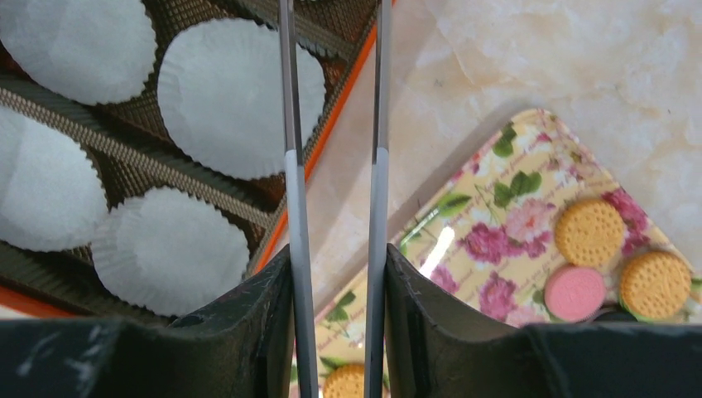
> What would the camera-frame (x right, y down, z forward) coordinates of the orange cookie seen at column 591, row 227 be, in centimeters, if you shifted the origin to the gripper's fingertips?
(17.4, -0.2, 10.1)
